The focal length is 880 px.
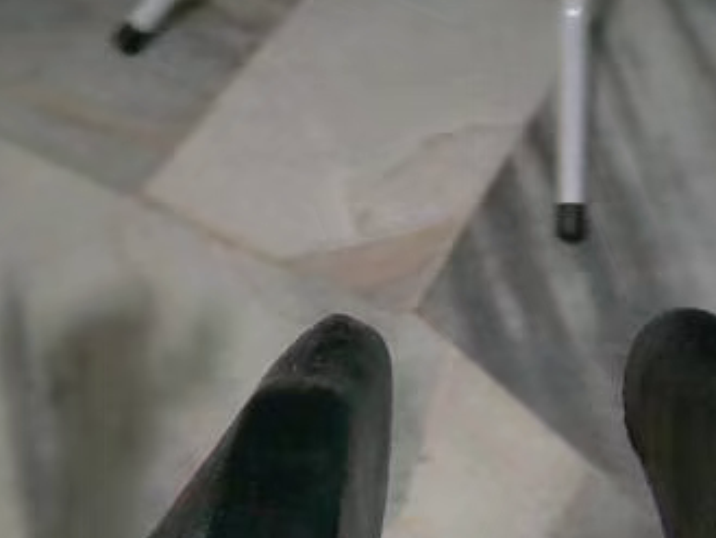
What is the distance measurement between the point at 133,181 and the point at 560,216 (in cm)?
40.9

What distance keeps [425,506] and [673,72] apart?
48.5cm

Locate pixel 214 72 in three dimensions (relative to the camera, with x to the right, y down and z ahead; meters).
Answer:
(-0.144, -0.199, 0.918)

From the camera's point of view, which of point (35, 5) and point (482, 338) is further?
point (35, 5)

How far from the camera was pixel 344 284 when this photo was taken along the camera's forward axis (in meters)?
0.80

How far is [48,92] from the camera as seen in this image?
0.94m

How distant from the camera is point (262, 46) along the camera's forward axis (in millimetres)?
924

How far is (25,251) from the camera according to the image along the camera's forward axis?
2.829ft

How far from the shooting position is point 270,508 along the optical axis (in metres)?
0.06

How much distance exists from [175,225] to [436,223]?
246 millimetres

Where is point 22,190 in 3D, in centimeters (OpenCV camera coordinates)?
(-32.2, -7.6, 89.0)

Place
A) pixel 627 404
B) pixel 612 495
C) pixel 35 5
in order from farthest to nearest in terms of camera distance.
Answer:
pixel 35 5 > pixel 612 495 > pixel 627 404

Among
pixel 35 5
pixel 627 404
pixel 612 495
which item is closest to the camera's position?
pixel 627 404

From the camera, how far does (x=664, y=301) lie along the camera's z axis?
2.473 ft

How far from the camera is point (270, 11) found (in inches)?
37.09

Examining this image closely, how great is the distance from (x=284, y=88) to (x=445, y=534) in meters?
0.47

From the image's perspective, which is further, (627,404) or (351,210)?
(351,210)

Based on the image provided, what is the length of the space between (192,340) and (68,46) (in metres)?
0.37

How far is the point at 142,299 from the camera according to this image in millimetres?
823

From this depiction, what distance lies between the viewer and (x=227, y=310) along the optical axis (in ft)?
2.64

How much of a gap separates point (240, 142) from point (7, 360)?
291mm

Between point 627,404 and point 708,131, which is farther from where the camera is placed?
point 708,131

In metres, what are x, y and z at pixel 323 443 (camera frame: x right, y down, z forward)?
(-0.003, 0.013, 0.067)
